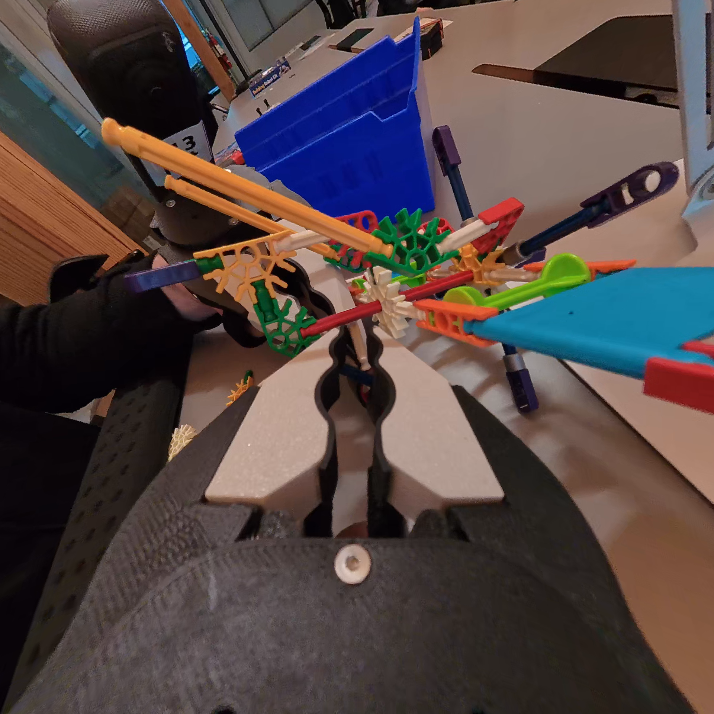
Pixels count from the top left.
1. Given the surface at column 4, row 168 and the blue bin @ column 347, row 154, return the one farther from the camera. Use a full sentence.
As for the surface at column 4, row 168 and the blue bin @ column 347, row 154, the farther away is the surface at column 4, row 168.
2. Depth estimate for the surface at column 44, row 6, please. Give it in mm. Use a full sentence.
From where the picture was taken, the surface at column 44, row 6 is about 3264 mm away.
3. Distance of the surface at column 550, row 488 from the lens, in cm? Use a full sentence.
The surface at column 550, row 488 appears at a camera distance of 6.5 cm.
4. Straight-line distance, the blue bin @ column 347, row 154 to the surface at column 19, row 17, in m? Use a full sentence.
Measured in 3D, the distance from the blue bin @ column 347, row 154 to the surface at column 19, row 17 is 5.266 m.
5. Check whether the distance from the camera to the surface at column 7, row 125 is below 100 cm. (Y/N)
N
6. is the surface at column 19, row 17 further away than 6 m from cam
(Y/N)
N
